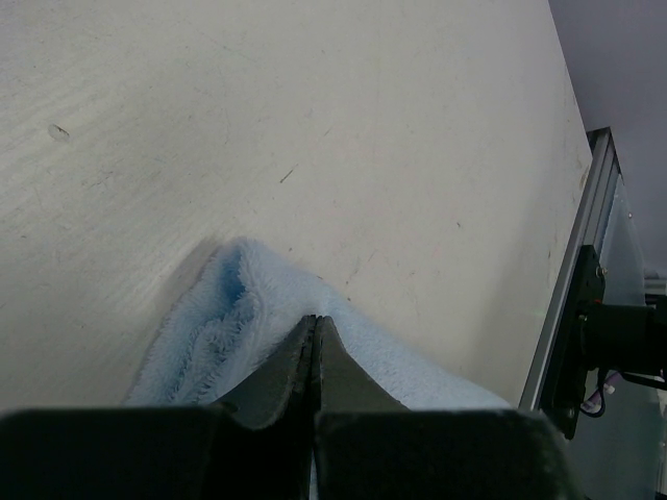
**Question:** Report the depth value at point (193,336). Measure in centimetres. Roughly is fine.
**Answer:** Its depth is about 14 centimetres.

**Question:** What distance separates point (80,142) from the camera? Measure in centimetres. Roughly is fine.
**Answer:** 12 centimetres, roughly.

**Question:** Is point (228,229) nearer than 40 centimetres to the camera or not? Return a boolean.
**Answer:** true

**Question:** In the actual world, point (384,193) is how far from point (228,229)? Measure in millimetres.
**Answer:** Close to 93 millimetres.

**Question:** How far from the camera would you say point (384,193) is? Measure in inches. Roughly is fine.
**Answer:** 8 inches or so.

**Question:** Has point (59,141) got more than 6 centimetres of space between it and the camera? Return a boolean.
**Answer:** true

